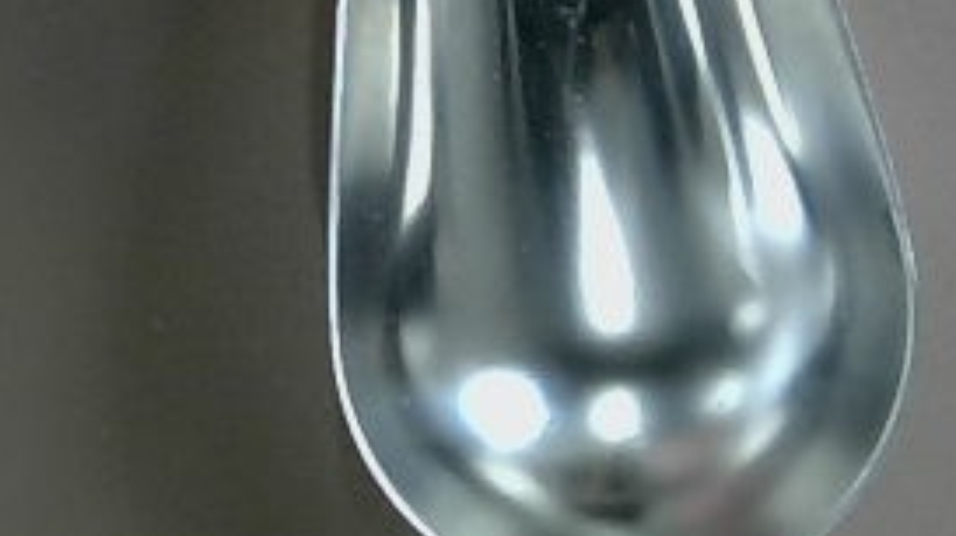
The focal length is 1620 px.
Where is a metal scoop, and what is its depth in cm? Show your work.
Pixel: (618, 253)
Edges: (348, 411), (894, 411)
Size in pixels = 894 − 348 = 546 px
Physical size ≈ 9.1 cm
Depth = focal length × physical size / size in pixels = 1620 × 9.1 / 546 = 27.0 cm
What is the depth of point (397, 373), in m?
0.275
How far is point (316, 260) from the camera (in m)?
0.306
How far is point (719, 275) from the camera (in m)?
0.283
